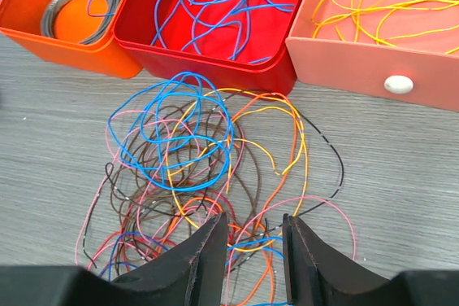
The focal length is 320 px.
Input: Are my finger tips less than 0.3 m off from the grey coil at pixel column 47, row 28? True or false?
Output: False.
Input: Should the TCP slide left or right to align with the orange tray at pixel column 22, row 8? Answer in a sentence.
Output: The orange tray at pixel column 22, row 8 lies to the gripper's left.
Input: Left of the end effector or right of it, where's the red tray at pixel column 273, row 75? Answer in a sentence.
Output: With respect to the fingers, the red tray at pixel column 273, row 75 is located on the right.
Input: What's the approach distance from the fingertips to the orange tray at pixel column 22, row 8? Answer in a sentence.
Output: The orange tray at pixel column 22, row 8 lies ahead of the gripper tips, along the gripper axis, by 0.337 m.
